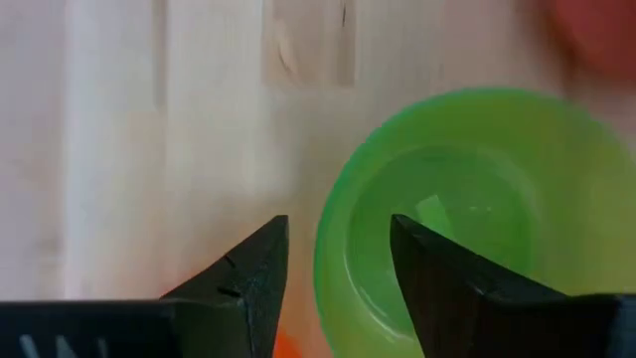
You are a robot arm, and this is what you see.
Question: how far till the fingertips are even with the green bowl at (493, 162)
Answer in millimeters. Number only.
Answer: 41

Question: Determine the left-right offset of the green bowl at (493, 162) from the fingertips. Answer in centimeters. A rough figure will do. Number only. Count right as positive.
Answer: 7

